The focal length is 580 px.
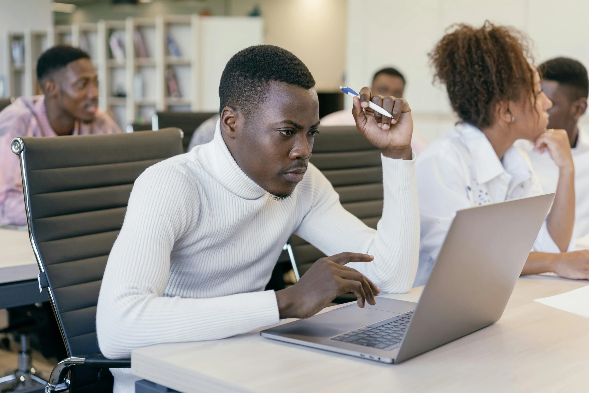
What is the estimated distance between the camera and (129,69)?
21.7 feet

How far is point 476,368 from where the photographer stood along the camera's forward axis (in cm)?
79

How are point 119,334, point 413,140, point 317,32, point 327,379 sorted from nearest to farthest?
point 327,379 → point 119,334 → point 413,140 → point 317,32

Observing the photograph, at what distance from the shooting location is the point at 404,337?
77cm

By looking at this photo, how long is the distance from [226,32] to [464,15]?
107 inches

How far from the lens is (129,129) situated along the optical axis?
2859 mm

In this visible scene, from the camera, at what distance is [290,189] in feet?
3.75

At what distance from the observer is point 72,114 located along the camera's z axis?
289cm

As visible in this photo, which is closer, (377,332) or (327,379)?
(327,379)

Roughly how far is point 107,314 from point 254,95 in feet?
1.55

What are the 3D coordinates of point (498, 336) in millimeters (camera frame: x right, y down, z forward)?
(330, 226, 938)

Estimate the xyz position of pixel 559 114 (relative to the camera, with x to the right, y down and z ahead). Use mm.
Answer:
(1032, -320, 2262)

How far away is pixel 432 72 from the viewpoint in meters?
4.06

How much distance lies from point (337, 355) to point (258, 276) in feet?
1.58

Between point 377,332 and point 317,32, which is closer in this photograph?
point 377,332

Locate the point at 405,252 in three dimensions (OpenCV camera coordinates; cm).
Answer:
(24, 12, 127)

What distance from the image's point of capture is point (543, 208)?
0.95 meters

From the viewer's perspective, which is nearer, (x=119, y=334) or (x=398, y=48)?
(x=119, y=334)

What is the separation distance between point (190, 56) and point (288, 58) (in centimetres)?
560

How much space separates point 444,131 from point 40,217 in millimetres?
3886

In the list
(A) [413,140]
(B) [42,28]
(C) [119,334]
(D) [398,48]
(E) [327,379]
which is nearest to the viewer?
(E) [327,379]

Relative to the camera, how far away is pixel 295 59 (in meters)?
1.14

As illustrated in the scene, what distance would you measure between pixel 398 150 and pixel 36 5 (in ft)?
24.2
